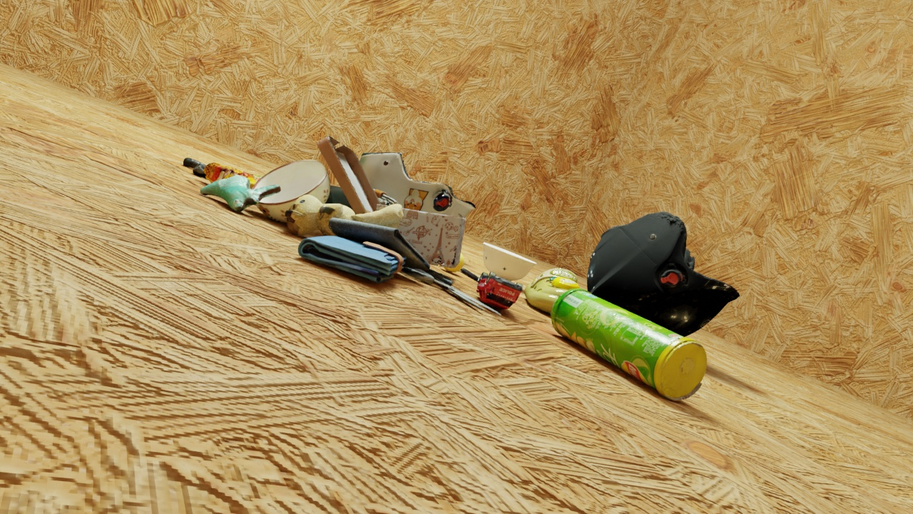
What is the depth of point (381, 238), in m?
0.835
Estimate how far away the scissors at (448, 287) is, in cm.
89.8
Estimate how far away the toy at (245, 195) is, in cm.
89.9
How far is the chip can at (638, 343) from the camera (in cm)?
80.9
